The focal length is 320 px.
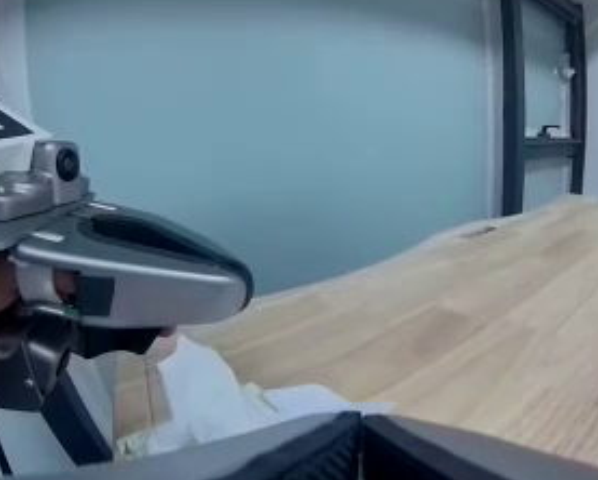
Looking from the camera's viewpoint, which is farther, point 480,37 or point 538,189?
point 538,189

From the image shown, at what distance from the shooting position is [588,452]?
0.15m

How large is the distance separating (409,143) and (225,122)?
608 millimetres

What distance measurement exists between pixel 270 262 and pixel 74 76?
0.65 meters

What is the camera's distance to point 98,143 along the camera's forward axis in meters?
0.68

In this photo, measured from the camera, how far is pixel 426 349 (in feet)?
1.02

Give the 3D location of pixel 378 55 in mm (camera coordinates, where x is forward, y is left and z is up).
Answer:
(920, -231, 575)

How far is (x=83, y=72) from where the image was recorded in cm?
62.5

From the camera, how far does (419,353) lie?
0.31 m

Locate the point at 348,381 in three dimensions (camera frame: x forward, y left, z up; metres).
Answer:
(0.287, -0.044, -0.132)

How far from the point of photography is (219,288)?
15.0 centimetres

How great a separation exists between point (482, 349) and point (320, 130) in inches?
29.41

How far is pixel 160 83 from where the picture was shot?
0.70 metres

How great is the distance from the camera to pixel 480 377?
25.4 centimetres

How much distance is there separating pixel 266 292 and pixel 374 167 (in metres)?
0.51

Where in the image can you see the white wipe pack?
(225, 396)

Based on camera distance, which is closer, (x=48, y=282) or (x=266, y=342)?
(x=48, y=282)

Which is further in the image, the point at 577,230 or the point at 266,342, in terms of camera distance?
the point at 577,230
